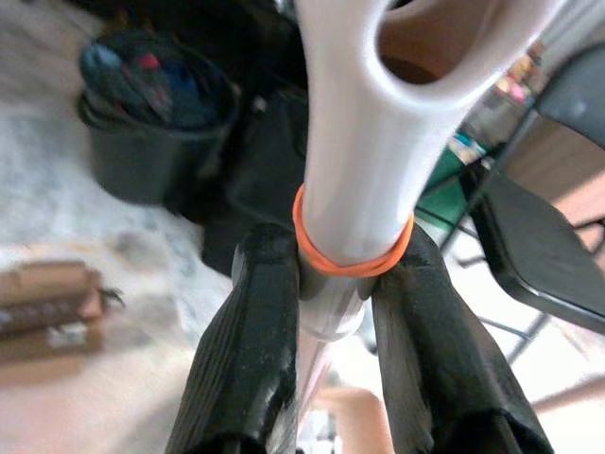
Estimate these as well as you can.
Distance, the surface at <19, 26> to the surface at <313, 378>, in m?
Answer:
roughly 1.26 m
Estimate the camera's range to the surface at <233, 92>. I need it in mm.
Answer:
roughly 846 mm
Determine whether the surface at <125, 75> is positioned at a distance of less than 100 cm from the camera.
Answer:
yes
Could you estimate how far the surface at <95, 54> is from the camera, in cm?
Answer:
roughly 71 cm
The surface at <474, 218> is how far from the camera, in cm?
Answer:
roughly 88 cm
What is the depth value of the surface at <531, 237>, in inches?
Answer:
roughly 34 in
